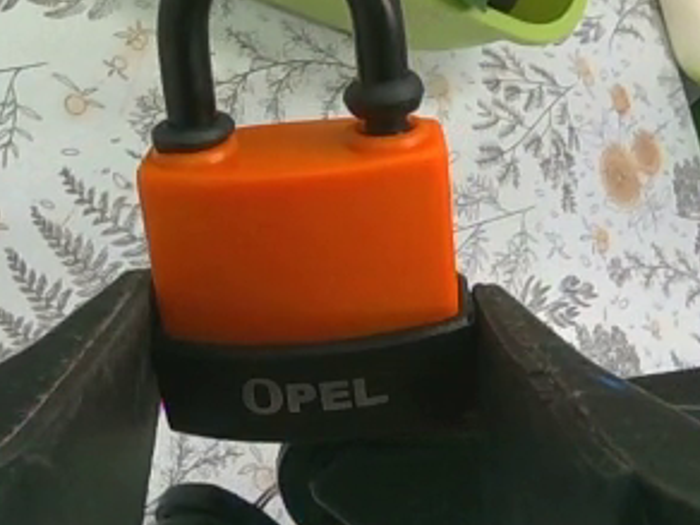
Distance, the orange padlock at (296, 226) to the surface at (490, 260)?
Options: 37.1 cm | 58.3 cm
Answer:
37.1 cm
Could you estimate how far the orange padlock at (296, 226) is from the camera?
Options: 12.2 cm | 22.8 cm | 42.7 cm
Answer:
12.2 cm
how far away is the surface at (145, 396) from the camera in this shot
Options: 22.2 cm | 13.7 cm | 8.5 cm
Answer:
13.7 cm
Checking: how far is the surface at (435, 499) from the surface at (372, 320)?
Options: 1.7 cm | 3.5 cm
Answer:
3.5 cm
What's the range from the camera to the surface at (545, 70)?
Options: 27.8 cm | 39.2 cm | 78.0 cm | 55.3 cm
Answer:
55.3 cm
